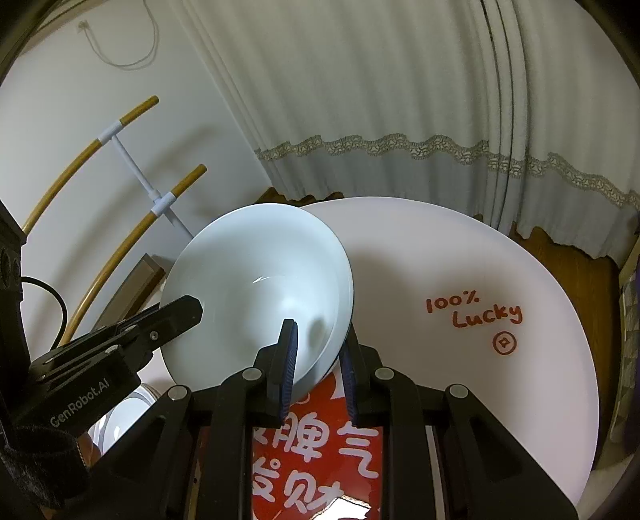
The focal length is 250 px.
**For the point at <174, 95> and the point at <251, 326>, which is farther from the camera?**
The point at <174, 95>.

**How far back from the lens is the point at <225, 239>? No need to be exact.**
Approximately 15 cm.

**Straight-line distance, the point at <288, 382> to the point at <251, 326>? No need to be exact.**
Approximately 8 cm.

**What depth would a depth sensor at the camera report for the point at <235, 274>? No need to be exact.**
Approximately 16 cm.

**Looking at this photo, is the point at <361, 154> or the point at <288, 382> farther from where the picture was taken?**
The point at <361, 154>.

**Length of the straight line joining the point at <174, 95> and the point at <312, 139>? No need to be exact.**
Approximately 80 cm.

